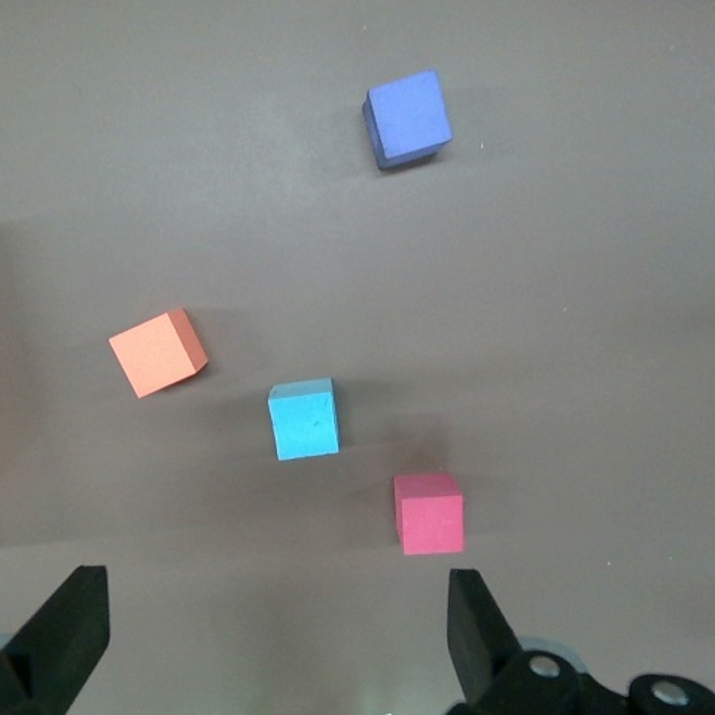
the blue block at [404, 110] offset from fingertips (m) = 0.08 to the right; 0.25 up; 0.34 forward
